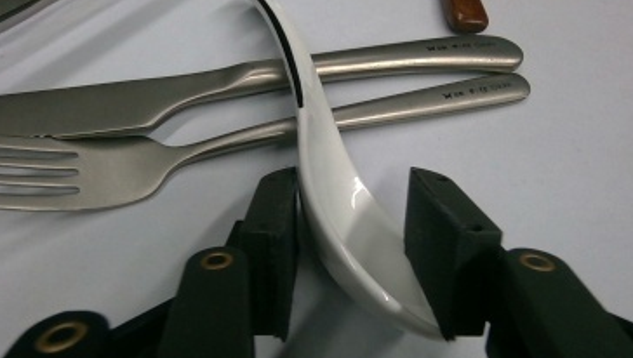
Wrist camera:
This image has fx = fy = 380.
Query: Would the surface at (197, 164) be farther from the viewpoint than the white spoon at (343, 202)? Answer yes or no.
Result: Yes.
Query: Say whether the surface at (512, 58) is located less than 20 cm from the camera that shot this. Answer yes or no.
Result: Yes.
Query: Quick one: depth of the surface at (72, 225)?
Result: ~10.8 cm.
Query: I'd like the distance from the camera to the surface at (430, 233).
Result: ~8.0 cm.
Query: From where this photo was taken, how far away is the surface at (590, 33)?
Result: ~16.6 cm.
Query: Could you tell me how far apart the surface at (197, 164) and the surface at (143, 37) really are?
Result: ~5.8 cm.
